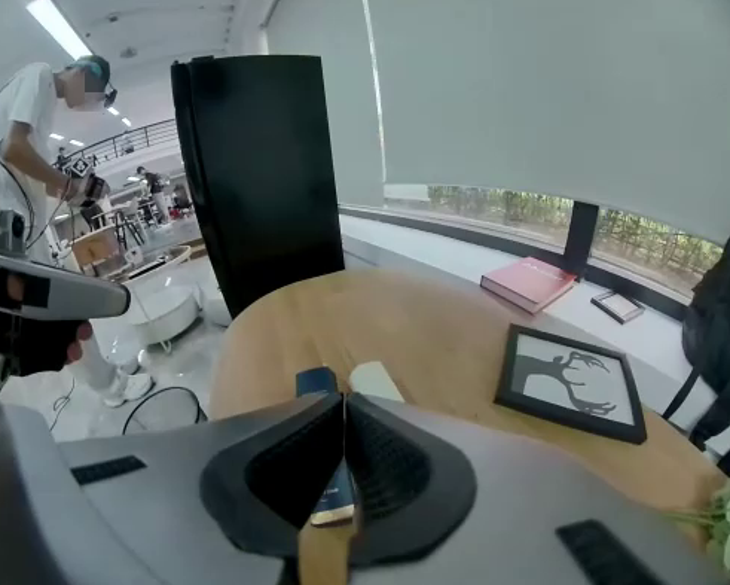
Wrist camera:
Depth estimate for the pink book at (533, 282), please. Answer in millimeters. ~534 millimetres
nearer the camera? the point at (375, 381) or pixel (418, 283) The point at (375, 381)
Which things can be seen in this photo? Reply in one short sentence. A wooden table, a framed picture, a pink book, a tall black cabinet-like object, window blinds, a gripper and people are in view.
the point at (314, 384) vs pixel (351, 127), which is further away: Pixel (351, 127)
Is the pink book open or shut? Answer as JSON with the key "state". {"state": "shut"}
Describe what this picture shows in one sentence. A gripper reaches over a round-edged wooden table holding a framed picture and small items, beside a window with a book on its sill, while a person in a white shirt stands at the left of a large bright room.
